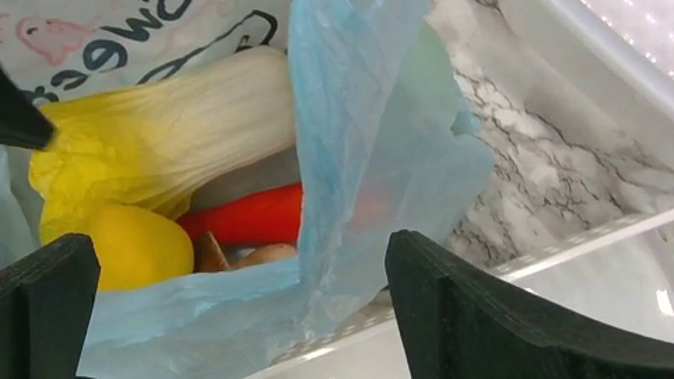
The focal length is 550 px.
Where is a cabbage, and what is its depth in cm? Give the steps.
Pixel: (176, 133)
Endpoints: (146, 84), (181, 214)
Size in the image = sqrt((181 - 146)^2 + (214 - 84)^2) = 135 px
True size: about 9.5 cm
Distance = focal length * true size / size in the image = 550 * 9.5 / 135 = 38.7 cm
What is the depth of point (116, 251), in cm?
31.0
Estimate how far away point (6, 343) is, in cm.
9.7
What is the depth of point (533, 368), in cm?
7.1
